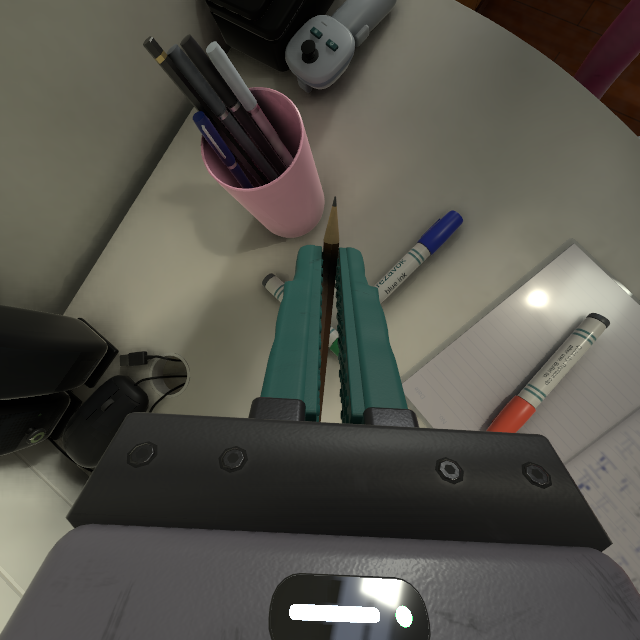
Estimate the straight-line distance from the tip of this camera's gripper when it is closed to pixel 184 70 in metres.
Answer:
0.168

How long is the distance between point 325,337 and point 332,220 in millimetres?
65

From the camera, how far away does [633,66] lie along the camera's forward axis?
1003 mm

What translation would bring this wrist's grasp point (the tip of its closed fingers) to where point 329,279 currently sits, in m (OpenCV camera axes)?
(0.000, 0.009, -0.003)

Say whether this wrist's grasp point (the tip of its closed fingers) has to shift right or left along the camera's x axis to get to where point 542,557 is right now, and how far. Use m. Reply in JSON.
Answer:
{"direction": "right", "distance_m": 0.027}

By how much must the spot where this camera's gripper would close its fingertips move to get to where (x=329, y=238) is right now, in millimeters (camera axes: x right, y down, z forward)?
(0, -8, -15)

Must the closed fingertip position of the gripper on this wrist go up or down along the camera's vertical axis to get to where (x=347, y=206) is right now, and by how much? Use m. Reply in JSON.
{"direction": "up", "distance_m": 0.089}

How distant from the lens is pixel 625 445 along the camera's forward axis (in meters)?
0.283

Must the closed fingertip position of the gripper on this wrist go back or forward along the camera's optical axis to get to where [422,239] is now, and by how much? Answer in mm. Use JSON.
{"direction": "forward", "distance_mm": 151}

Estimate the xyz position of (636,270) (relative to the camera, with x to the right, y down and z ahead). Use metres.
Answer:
(0.282, -0.044, 0.299)

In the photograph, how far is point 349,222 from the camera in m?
0.347

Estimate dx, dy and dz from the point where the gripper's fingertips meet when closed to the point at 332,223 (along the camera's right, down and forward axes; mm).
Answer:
(1, -14, -18)

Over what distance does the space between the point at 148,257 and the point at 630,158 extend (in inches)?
19.40

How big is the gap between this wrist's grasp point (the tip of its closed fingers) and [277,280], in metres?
0.182

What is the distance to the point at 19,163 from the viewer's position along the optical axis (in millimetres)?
295

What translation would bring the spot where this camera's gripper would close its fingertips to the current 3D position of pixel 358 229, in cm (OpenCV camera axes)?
(3.5, -6.4, 17.9)

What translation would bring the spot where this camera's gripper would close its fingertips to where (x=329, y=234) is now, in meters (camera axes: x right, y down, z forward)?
(0.000, -0.010, -0.015)

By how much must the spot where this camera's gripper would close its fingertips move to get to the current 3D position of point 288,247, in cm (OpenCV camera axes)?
(-3.8, -4.8, 19.1)

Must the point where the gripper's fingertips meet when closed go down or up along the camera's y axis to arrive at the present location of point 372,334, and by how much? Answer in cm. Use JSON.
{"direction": "down", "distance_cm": 3.3}
